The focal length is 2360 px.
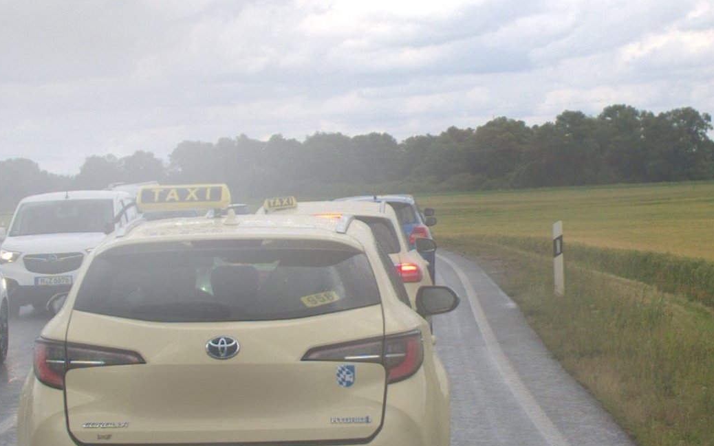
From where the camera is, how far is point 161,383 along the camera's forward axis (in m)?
8.77

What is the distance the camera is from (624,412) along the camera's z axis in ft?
53.2

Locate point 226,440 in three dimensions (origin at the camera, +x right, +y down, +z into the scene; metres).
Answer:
(-0.48, 0.81, 8.75)

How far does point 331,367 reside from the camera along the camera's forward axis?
881cm

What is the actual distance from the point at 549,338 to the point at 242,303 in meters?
14.6

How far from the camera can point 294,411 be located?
346 inches

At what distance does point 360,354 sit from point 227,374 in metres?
0.51

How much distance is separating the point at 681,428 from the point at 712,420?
25cm

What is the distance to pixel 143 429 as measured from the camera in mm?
8789

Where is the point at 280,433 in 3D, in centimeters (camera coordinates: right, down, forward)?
(-28, 78, 875)

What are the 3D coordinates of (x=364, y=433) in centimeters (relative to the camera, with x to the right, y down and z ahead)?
(3, 78, 878)

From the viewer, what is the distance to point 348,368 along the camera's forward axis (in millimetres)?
8830

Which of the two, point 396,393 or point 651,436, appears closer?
point 396,393

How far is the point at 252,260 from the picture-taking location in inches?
361

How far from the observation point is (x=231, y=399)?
8830 mm

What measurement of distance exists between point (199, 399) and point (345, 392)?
56 cm

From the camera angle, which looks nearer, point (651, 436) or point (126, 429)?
point (126, 429)

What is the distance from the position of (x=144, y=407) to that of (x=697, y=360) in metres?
11.3

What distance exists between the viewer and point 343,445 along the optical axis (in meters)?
8.77

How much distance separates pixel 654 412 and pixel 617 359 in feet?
16.1
